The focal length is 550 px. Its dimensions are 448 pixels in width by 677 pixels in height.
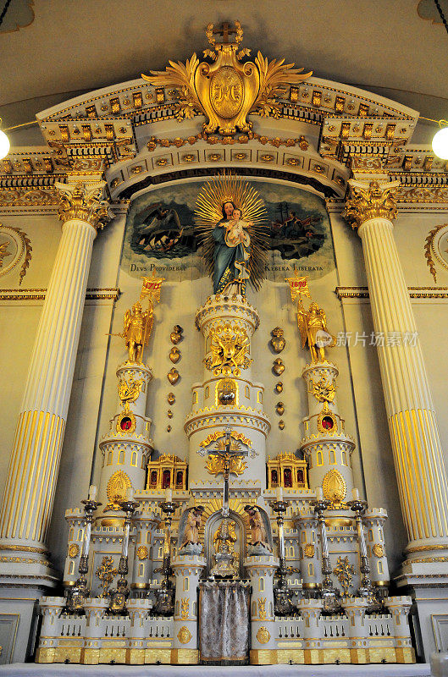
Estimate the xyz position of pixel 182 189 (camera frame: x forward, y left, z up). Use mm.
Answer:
(10516, 790, 2831)

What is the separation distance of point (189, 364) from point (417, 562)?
14.0 ft

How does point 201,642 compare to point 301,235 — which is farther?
point 301,235

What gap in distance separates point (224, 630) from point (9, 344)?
5.47 metres

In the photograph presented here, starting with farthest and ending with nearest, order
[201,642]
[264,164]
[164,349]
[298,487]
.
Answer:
[264,164] → [164,349] → [298,487] → [201,642]

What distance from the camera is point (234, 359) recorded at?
25.4 feet

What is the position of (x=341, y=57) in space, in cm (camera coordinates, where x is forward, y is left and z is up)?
(974, -208, 497)

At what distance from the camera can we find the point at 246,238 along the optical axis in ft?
28.4

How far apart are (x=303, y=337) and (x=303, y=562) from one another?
358 centimetres

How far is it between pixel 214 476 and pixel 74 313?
10.4 ft

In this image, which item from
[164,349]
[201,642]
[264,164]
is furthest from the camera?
[264,164]

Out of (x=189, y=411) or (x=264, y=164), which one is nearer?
(x=189, y=411)

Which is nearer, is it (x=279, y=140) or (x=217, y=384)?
(x=217, y=384)

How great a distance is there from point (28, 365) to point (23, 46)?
5.55m

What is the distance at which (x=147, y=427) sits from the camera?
795cm

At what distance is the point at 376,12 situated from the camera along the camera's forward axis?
922 cm

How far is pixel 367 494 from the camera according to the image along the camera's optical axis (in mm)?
7371

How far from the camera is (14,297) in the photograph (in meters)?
8.91

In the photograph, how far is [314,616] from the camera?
514 cm

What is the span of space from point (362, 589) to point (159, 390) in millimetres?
4130

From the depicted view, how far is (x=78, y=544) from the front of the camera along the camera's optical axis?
20.1 ft

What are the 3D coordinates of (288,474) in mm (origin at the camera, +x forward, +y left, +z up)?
(7535, -878, -1855)

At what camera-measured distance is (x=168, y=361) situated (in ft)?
28.6
